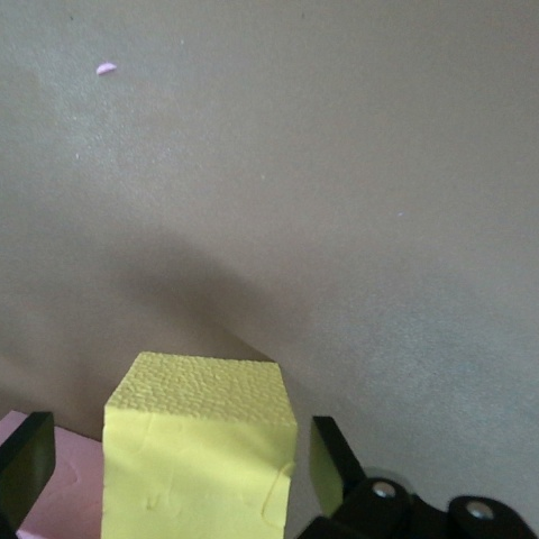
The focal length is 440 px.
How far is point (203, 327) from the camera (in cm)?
19.0
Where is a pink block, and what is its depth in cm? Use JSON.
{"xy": [65, 511], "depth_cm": 15.2}
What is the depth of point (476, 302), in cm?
18.5
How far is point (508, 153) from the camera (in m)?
0.176
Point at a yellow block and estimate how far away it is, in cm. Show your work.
Location: (200, 440)
Opposite edges: (103, 445), (293, 449)
Size in the image = √((293 - 103)² + (449 - 445)²) = 190 px
Physical size ≈ 5.9 cm
Distance from the camera = focal length × physical size / size in the image = 440 × 5.9 / 190 = 13.7 cm
